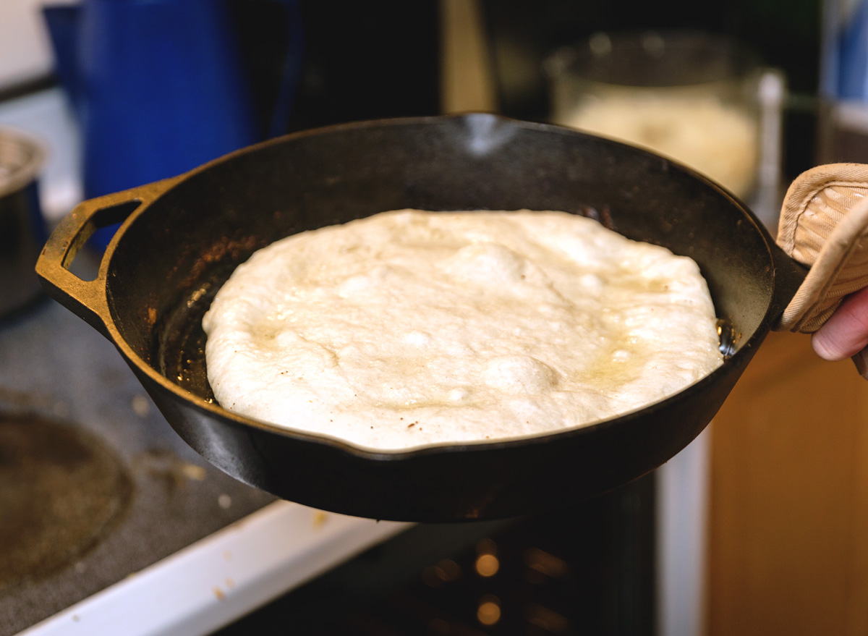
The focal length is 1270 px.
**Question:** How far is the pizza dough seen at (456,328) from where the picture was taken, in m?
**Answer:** Looks like 0.633 m.

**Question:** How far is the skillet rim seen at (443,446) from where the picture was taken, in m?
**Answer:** Looks like 0.497 m.

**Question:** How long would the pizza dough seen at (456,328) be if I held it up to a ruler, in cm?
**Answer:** Looks like 25.6 cm.

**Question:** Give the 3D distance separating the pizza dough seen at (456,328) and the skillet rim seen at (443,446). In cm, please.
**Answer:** 14.4 cm

